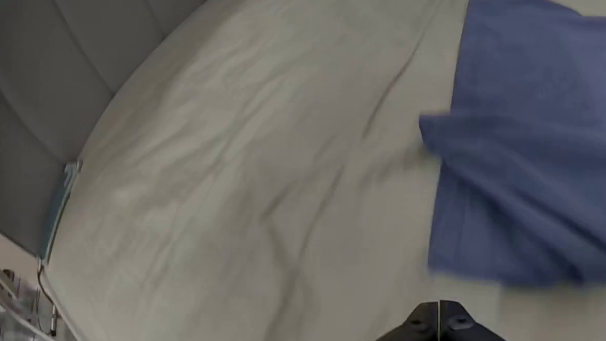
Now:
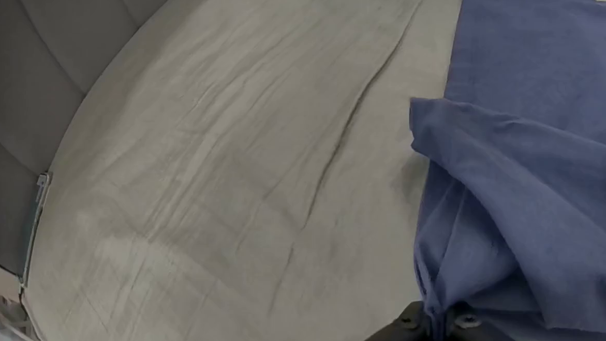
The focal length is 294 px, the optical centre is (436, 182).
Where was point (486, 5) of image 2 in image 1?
[484, 23]
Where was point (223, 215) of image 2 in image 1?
[267, 185]
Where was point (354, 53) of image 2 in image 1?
[375, 62]
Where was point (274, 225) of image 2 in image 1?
[313, 190]
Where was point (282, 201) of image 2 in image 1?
[319, 172]
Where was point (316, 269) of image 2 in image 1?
[348, 222]
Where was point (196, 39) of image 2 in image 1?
[230, 47]
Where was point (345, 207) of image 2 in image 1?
[371, 176]
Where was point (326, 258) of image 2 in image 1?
[356, 213]
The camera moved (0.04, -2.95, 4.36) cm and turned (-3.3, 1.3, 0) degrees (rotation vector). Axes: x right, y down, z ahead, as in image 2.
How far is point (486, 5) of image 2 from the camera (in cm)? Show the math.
Same point in image 1: (484, 23)
Lens distortion: too large to triangulate
Depth ≈ 24.6 cm
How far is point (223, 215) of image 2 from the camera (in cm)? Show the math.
Same point in image 1: (267, 185)
Lens distortion: too large to triangulate
Depth ≈ 14.9 cm
